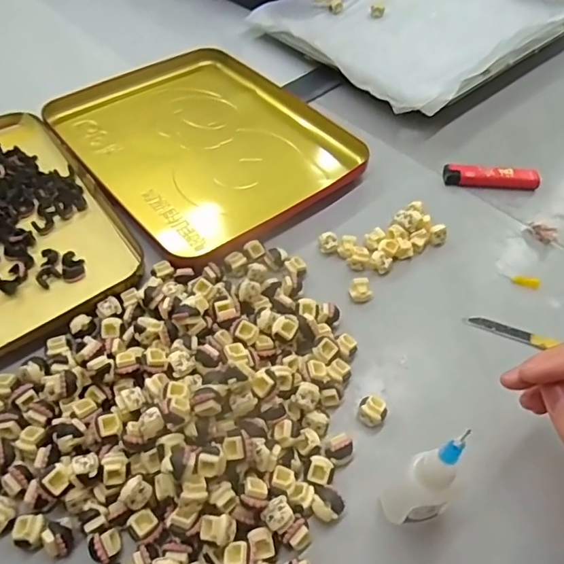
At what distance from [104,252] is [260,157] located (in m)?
0.162

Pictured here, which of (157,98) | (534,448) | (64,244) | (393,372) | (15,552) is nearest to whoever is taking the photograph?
(15,552)

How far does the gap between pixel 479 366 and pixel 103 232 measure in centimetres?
28.6

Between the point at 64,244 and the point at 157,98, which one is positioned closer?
the point at 64,244

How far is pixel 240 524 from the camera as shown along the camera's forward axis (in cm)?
26.1

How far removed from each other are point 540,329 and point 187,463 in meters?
0.253

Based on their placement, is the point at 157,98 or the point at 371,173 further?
the point at 157,98

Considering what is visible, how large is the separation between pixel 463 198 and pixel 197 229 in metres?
0.223

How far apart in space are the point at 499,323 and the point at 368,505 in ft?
0.524

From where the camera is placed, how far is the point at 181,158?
1.500 feet

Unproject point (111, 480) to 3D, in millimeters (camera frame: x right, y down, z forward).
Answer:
(-88, 103, 266)

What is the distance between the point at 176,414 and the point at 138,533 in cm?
5.9

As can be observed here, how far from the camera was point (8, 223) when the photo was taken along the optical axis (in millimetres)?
388

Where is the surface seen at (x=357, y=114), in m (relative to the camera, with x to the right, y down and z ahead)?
(0.075, -0.165, 0.506)

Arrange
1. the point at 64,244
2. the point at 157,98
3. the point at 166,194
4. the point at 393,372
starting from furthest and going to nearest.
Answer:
the point at 157,98, the point at 166,194, the point at 64,244, the point at 393,372

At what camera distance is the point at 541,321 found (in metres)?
0.358

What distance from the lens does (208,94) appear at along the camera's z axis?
0.511 m

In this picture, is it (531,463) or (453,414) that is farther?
(453,414)

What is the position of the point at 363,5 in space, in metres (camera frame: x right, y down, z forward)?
(0.101, -0.345, 0.640)

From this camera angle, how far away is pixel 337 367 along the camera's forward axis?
1.042ft

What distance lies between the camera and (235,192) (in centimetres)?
43.1

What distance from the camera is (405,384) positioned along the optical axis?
0.326m

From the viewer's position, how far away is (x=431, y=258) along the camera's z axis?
1.306ft
